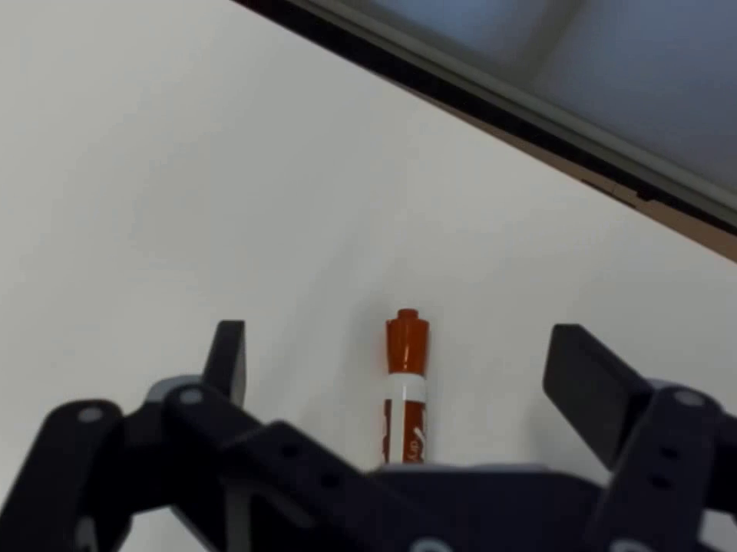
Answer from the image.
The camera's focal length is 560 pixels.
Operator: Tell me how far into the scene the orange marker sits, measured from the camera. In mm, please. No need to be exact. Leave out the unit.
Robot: 237
